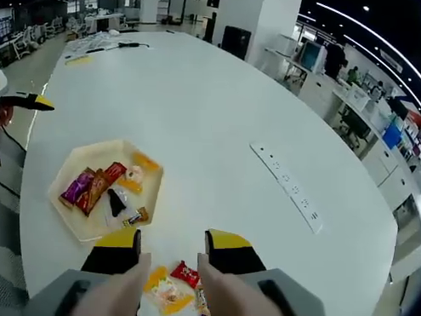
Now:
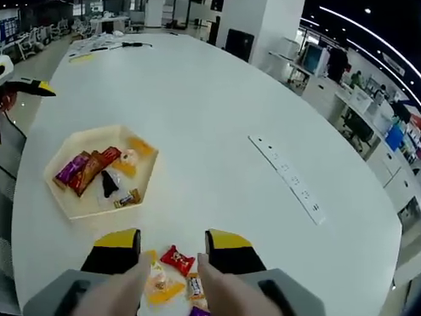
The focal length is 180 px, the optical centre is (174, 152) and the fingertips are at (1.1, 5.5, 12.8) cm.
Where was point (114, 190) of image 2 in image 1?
[122, 209]
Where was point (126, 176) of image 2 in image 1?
[132, 193]
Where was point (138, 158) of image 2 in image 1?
[143, 175]
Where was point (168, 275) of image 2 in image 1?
[178, 288]
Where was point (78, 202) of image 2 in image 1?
[86, 222]
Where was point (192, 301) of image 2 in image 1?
[201, 309]
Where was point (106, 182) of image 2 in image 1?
[113, 201]
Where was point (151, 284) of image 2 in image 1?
[163, 297]
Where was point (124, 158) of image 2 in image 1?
[130, 176]
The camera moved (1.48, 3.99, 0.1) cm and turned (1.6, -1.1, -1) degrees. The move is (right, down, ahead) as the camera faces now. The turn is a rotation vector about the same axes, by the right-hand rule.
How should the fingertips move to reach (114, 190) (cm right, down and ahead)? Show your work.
Same point in image 1: (122, 209)
Lens distortion: too large to triangulate
Depth by eye ≈ 28.3 cm
Right of the camera ≈ -10.1 cm
Down from the camera ≈ 6.4 cm
Offset = (right, down, depth) - fingertips = (-10.1, 6.4, 28.3) - (1.1, 5.5, 12.8) = (-11.2, 0.9, 15.5) cm
Between the fingers? no
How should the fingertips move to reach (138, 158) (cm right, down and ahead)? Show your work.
Same point in image 1: (143, 175)
Lens distortion: small
With the camera's turn undone = (143, 175) rotated by (-1.6, 1.1, 1) degrees = (146, 180)
Disparity in y = 180 - 158 = 22 px
Pixels from centre = 180 - 152 = 28 px
Depth = (focal length × move down - pixels from centre × move ahead) / disparity = (180 × 3.99 - 28 × 0.1) / 22 = (718.2 - 2.8) / 22 = 715.4 / 22 = 32.5 cm
Right of the camera ≈ -6.7 cm
Down from the camera ≈ 1.2 cm
Offset = (right, down, depth) - fingertips = (-6.7, 1.2, 32.5) - (1.1, 5.5, 12.8) = (-7.8, -4.3, 19.7) cm
Between the fingers? no
